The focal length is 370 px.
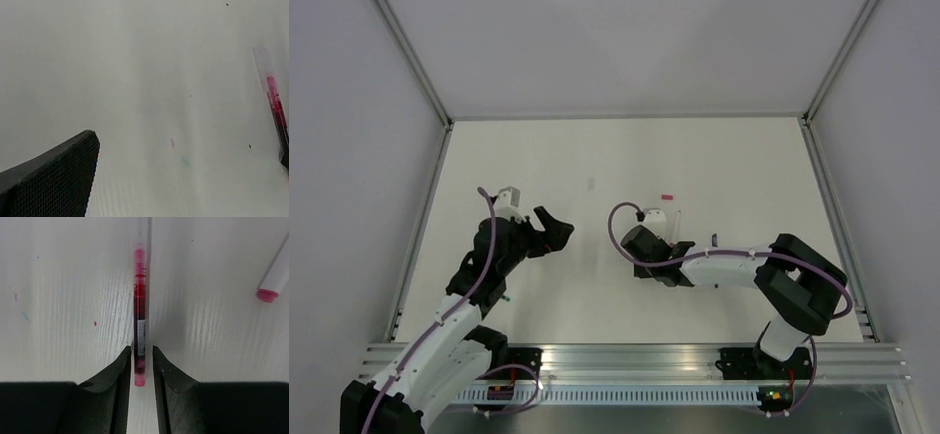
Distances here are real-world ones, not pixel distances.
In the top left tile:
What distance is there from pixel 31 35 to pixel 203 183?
175mm

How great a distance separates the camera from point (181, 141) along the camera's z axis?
0.31 metres

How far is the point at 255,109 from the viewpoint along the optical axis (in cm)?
34.6

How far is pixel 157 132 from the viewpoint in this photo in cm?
30.1

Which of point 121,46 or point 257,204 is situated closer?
point 121,46

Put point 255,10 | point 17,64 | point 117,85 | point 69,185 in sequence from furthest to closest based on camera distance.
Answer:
point 255,10, point 117,85, point 17,64, point 69,185

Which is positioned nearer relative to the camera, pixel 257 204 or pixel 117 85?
pixel 117 85

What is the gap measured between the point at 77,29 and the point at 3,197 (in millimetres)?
210

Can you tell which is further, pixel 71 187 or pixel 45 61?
pixel 45 61

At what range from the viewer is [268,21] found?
37.0 cm

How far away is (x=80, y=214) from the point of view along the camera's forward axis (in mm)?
137

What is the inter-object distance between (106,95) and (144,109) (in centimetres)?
3.2

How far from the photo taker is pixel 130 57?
30.0 centimetres

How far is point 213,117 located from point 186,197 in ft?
0.24

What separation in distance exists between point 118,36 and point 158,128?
79 mm

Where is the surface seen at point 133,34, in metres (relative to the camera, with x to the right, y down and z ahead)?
(-0.008, -0.059, 0.304)

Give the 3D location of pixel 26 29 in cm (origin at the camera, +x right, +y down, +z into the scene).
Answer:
(-8.0, -5.5, 27.1)

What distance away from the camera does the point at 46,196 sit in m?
0.11

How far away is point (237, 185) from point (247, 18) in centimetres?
16.3

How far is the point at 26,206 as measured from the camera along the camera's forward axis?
9.9 centimetres

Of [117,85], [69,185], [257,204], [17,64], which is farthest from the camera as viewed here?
[257,204]

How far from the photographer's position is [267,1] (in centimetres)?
37.3

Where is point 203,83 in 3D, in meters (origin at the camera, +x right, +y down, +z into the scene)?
(0.052, -0.022, 0.325)
